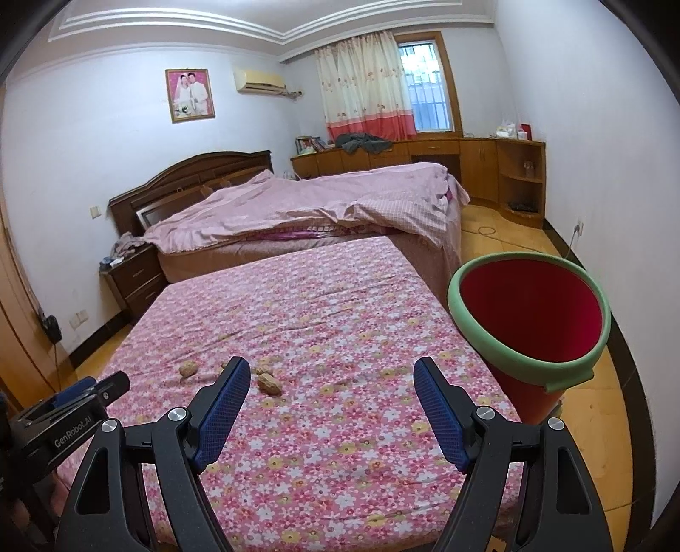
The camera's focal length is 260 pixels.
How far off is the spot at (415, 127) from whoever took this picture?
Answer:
I'd say 279.4 cm.
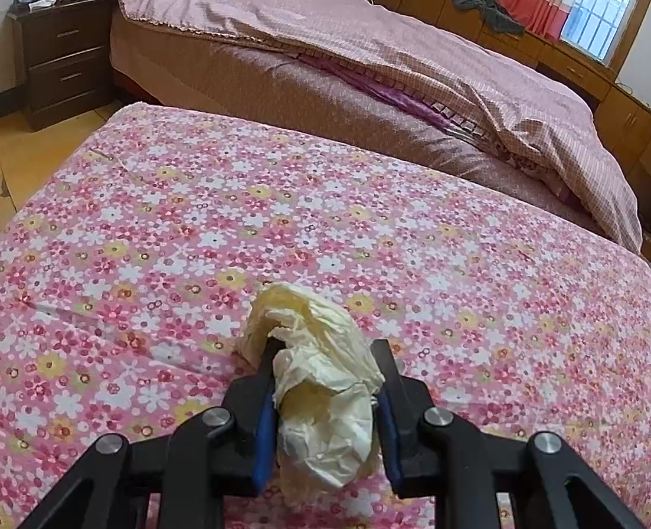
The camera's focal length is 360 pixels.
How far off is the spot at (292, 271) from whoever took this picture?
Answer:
I'd say 17.2 cm.
